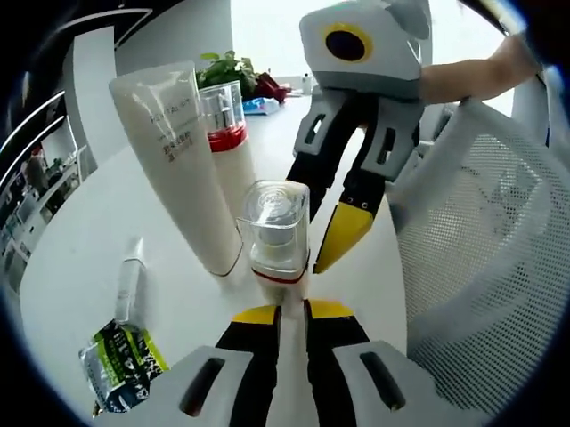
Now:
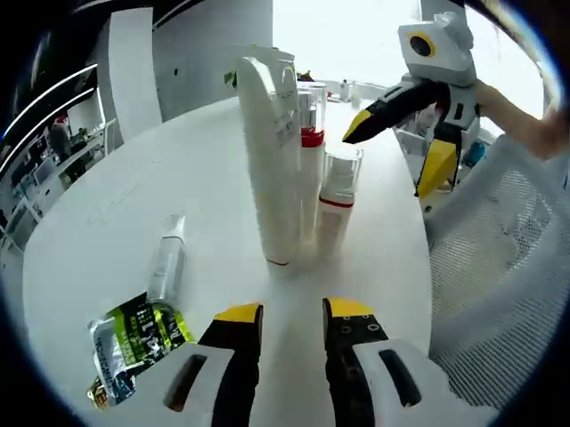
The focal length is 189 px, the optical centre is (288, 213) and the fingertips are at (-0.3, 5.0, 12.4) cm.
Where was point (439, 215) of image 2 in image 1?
[406, 195]
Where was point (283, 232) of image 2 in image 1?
[211, 243]
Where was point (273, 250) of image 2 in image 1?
[210, 262]
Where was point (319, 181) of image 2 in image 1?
[246, 179]
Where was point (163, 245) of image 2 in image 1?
[124, 268]
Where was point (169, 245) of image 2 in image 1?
[130, 268]
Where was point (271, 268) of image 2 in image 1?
[217, 279]
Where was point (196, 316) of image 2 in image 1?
[160, 333]
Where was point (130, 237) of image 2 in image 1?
[100, 265]
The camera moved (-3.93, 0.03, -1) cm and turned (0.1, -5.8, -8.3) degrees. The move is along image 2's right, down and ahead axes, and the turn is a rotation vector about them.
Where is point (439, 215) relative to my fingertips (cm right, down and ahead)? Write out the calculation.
Same point in image 1: (406, 195)
Lens distortion: too large to triangulate
Depth by eye ≈ 21.6 cm
Right of the camera ≈ 22.5 cm
Down from the camera ≈ 0.3 cm
From the fingertips = (right, down, depth) − fingertips = (22.5, 0.3, 21.6) − (-0.3, 5.0, 12.4) = (22.8, -4.7, 9.2) cm
Between the fingers? no
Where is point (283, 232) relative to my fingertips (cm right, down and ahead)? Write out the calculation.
Same point in image 1: (211, 243)
Lens distortion: too large to triangulate
Depth by eye ≈ 13.4 cm
Right of the camera = (x − centre x) × depth / focal length = (283 − 288) × 13.4 / 189 = -0.4 cm
Down from the camera = (y − centre y) × depth / focal length = (232 − 213) × 13.4 / 189 = 1.3 cm
From the fingertips = (right, down, depth) − fingertips = (-0.4, 1.3, 13.4) − (-0.3, 5.0, 12.4) = (-0.1, -3.7, 1.0) cm
Between the fingers? no
